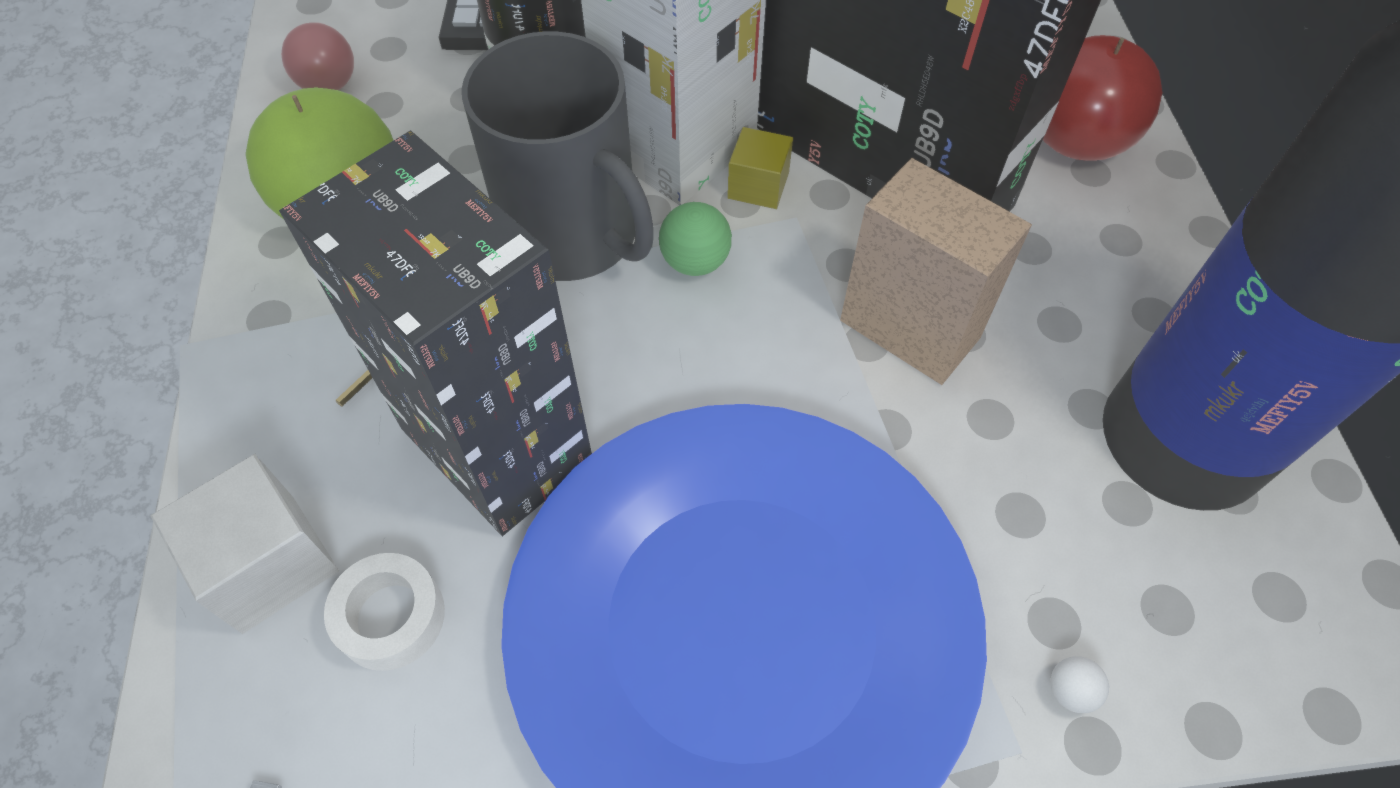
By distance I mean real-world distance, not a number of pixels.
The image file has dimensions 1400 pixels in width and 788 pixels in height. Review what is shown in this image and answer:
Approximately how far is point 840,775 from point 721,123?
0.371 m

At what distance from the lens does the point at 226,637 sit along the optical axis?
0.455 meters

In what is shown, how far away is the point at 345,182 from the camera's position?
0.369m

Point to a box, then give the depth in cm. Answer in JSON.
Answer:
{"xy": [930, 268], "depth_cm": 46.6}

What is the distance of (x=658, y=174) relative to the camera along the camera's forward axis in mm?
589

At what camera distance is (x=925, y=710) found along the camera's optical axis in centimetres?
42.4

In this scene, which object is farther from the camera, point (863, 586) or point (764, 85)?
point (764, 85)

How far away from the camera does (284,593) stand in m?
0.453

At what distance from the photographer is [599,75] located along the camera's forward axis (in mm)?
523

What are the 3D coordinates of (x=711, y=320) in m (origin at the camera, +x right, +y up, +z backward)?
(0.007, 0.043, -0.550)

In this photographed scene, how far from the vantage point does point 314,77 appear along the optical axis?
2.032 feet

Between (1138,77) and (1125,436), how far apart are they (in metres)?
0.225

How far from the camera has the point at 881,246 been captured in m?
0.479

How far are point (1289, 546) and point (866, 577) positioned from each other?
8.59 inches

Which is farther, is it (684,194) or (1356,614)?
(684,194)

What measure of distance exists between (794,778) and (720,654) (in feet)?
0.210

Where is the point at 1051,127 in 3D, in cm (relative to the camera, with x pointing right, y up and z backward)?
(21.8, 16.5, -58.7)

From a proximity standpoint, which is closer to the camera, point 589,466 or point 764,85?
point 589,466

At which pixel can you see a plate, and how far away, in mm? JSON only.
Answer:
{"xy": [743, 613], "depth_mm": 457}
